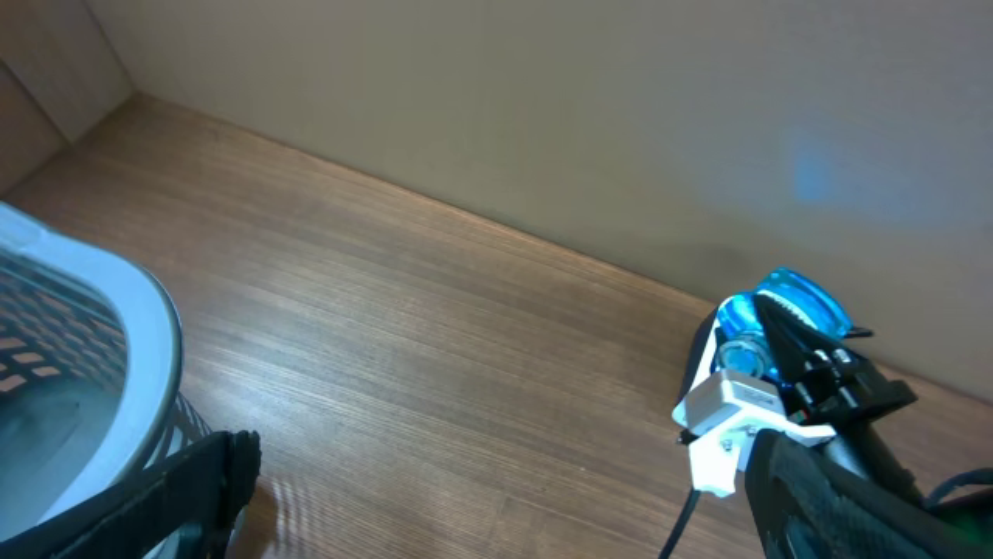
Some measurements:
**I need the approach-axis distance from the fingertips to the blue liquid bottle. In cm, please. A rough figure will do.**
28 cm

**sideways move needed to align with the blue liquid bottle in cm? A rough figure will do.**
23 cm to the right

